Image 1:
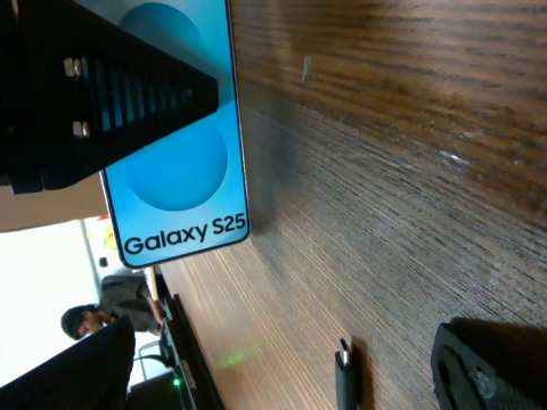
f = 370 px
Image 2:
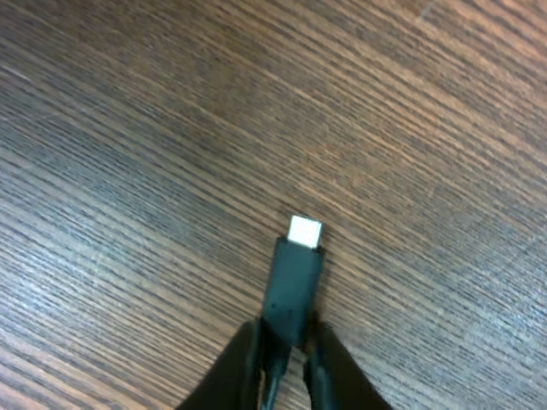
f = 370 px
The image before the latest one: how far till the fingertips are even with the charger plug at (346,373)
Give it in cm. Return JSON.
{"answer_cm": 2.5}
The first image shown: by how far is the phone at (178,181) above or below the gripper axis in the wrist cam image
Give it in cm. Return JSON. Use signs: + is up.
{"up_cm": 0.7}
